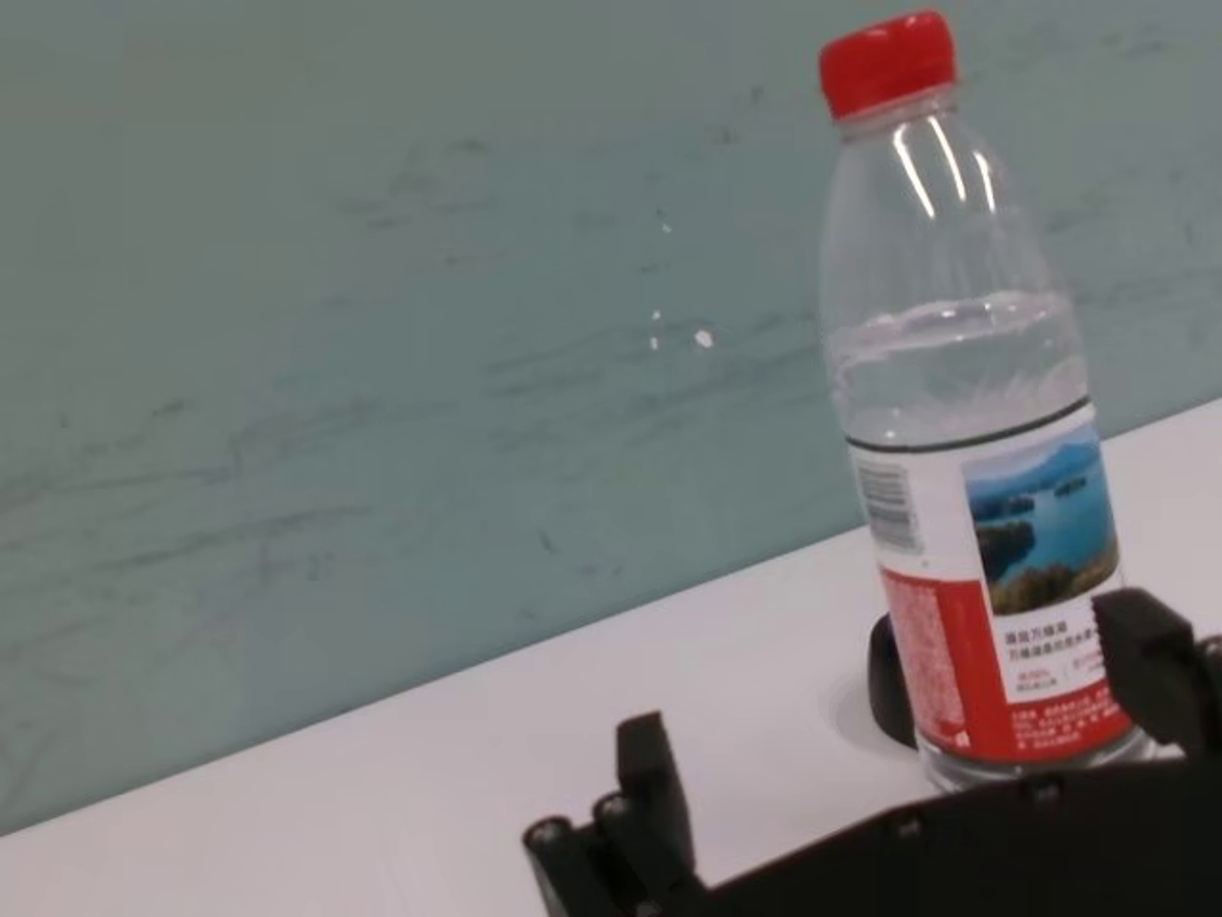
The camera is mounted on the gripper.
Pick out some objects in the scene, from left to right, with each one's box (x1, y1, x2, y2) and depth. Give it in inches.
1. plastic water bottle: [819, 11, 1149, 789], 10.9 in
2. black plastic object: [867, 615, 916, 749], 15.7 in

